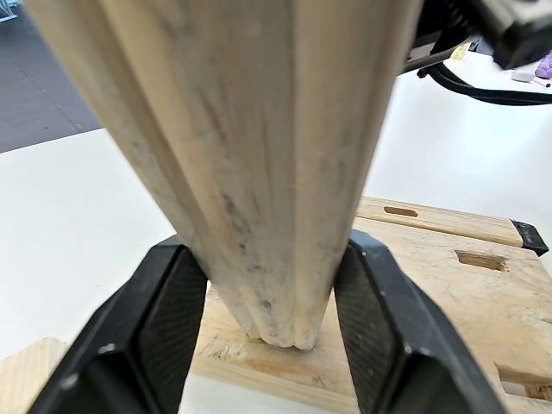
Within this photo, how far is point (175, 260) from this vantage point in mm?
67

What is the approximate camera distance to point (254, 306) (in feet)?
0.284

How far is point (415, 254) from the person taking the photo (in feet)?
0.509

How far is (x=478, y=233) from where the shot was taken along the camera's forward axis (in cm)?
18.1

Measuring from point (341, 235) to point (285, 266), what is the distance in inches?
0.64

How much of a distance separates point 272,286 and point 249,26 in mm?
60

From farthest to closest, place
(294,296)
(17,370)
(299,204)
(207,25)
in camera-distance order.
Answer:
1. (17,370)
2. (294,296)
3. (299,204)
4. (207,25)

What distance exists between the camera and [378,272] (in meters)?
0.062

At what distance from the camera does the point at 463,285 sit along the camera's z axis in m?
0.136

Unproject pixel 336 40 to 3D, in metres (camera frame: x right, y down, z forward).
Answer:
(0.008, -0.022, 0.032)

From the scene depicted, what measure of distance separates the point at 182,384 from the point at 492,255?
17.3 centimetres

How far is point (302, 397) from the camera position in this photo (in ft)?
0.361

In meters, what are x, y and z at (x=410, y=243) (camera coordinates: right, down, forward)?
(0.083, 0.014, 0.162)

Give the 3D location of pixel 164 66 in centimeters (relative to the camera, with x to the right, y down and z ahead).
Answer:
(-1.5, -2.1, 3.5)

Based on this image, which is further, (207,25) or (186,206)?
(186,206)

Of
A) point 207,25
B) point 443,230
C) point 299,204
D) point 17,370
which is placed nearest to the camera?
point 207,25

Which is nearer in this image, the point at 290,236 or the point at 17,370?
the point at 290,236

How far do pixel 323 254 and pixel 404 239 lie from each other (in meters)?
0.127

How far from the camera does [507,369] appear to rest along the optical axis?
0.370ft

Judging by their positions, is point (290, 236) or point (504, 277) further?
point (504, 277)

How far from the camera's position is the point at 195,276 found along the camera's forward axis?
0.075m

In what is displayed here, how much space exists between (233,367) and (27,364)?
10.3cm

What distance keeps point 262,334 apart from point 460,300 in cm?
10.1
